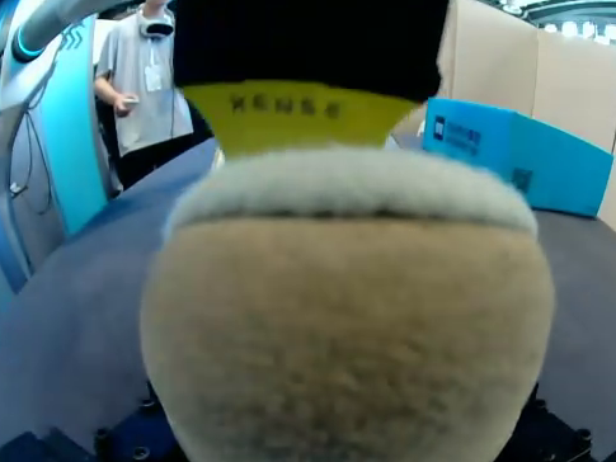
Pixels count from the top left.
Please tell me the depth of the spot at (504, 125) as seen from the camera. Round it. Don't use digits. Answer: Twenty-eight centimetres.
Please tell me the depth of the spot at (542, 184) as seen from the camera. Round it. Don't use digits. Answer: Twenty-nine centimetres.
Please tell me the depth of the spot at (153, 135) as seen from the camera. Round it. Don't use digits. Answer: One hundred centimetres.
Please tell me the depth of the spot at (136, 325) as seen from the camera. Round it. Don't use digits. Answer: Sixteen centimetres.
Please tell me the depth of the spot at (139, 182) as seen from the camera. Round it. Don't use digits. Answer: Forty-eight centimetres.
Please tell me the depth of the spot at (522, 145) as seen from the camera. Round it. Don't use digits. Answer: Twenty-seven centimetres.
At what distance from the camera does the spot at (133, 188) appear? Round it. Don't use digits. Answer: Forty-five centimetres.
